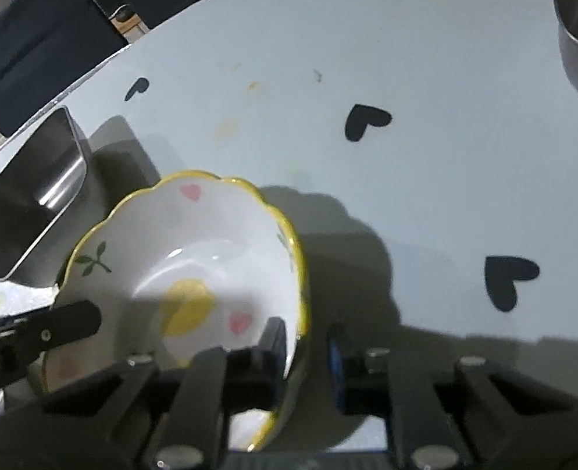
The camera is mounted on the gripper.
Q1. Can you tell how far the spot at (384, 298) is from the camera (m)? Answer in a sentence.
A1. The range from the camera to the spot at (384, 298) is 0.179 m.

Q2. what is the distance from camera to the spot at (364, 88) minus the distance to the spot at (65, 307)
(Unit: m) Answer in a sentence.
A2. How much farther the spot at (364, 88) is than the spot at (65, 307) from the camera: 0.056 m.

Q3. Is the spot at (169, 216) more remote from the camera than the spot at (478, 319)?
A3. yes

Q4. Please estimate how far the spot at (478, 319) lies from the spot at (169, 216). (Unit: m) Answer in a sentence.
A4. Taking depth into account, the spot at (478, 319) and the spot at (169, 216) are 0.140 m apart.

